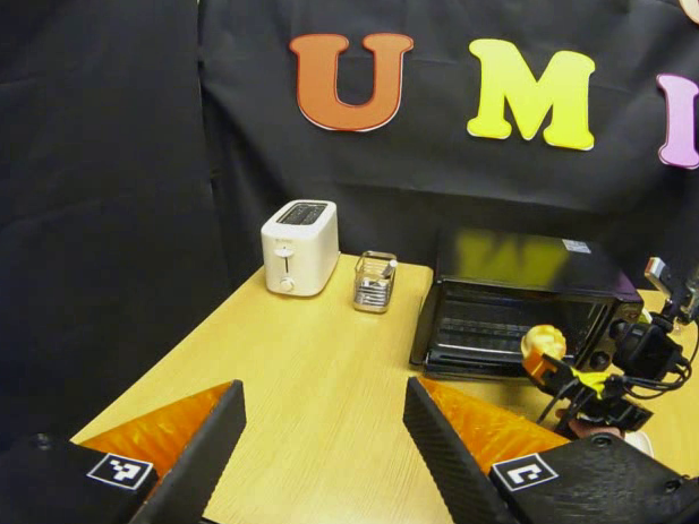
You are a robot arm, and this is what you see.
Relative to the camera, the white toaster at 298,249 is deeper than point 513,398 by 177 mm.
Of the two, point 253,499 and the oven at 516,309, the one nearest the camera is point 253,499.
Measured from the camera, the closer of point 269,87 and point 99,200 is point 99,200.
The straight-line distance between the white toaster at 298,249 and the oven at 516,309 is 390 mm.
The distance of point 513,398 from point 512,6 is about 916 mm.
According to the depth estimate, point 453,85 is 704 mm from the camera.
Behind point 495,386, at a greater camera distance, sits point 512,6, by 108 mm.
